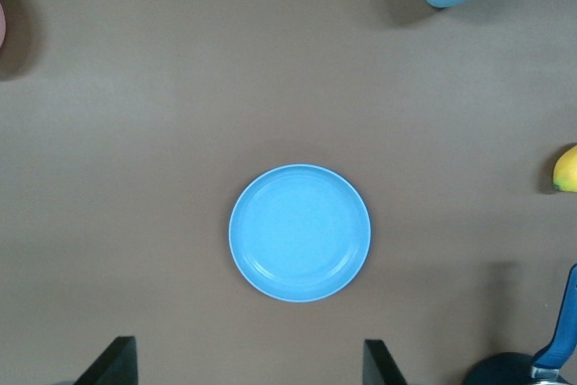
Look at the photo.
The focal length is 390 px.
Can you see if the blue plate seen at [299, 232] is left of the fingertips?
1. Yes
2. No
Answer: 2
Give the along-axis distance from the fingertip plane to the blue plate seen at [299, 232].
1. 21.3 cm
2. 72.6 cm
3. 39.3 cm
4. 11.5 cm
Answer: 3
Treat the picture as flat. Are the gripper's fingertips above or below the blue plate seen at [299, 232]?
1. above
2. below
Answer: 2
